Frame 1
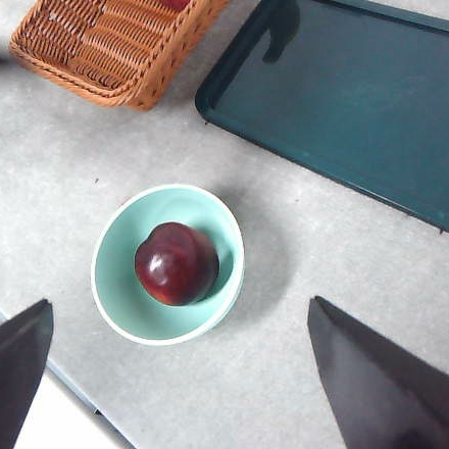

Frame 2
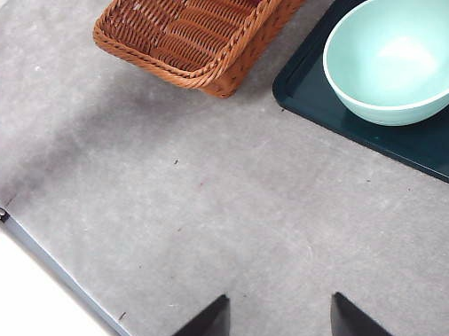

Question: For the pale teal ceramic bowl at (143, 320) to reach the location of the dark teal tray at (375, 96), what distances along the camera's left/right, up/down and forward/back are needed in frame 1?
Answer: Right 18.7 cm, up 17.6 cm, forward 3.6 cm

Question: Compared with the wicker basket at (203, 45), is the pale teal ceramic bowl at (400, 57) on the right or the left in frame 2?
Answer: Right

